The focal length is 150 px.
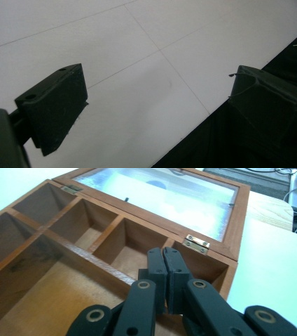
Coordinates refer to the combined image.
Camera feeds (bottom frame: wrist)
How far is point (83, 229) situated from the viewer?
0.701 ft

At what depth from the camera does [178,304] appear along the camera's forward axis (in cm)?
8.1

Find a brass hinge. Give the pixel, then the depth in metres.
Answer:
(198, 242), 0.157 metres

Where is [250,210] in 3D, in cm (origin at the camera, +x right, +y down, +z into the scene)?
(18.0, -7.4, 26.5)

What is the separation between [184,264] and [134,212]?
0.112 m

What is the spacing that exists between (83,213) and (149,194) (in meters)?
0.118

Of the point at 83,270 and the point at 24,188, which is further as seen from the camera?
the point at 24,188

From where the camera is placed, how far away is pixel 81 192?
0.197 m

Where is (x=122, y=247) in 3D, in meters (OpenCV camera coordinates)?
(-0.034, -0.006, 0.205)

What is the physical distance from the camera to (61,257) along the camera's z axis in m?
0.200

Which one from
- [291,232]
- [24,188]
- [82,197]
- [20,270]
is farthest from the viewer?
[24,188]

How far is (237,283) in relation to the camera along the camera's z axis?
188 mm

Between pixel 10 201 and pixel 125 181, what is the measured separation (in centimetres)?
20.1

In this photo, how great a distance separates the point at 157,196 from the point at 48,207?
170 mm

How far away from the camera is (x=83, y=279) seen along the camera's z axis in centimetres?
18.6

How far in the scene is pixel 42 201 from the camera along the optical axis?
0.686 ft

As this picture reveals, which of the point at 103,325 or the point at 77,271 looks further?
the point at 77,271

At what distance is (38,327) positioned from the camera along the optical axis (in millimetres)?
160
